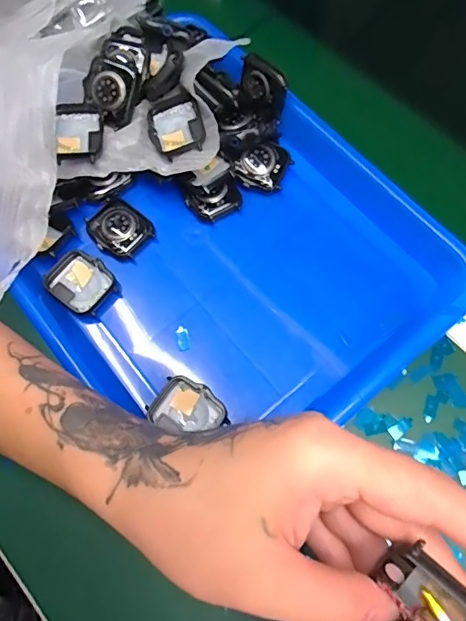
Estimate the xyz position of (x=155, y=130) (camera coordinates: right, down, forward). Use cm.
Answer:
(-5.7, -13.2, 33.8)

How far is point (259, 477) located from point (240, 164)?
24.7 centimetres

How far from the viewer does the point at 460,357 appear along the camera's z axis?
311 millimetres

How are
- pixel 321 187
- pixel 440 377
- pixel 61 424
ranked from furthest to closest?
1. pixel 321 187
2. pixel 440 377
3. pixel 61 424

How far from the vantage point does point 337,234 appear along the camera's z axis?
0.34 meters

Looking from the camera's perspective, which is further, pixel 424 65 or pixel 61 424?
pixel 424 65

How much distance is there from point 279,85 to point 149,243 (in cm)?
14.9

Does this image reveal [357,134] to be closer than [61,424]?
No

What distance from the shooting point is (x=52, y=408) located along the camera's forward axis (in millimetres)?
198

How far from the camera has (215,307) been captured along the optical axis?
12.80 inches

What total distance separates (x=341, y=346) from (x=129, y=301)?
151 mm

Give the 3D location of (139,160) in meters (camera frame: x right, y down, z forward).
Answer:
(-0.066, -0.107, 0.328)

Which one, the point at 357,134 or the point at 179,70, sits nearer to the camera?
the point at 179,70

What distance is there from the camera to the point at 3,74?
0.30m

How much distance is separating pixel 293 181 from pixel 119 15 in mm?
184

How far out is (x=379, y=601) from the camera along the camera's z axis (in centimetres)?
17.4

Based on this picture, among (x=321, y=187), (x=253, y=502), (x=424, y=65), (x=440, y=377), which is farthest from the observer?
(x=424, y=65)

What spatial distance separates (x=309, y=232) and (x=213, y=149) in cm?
9.2

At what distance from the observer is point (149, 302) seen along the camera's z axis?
1.068 ft

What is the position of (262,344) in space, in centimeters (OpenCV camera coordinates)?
(2.0, 2.4, 31.7)

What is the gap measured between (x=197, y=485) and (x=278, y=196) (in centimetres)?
24.1

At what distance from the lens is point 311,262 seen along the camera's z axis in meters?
0.34

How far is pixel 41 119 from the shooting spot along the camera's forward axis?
0.29 m
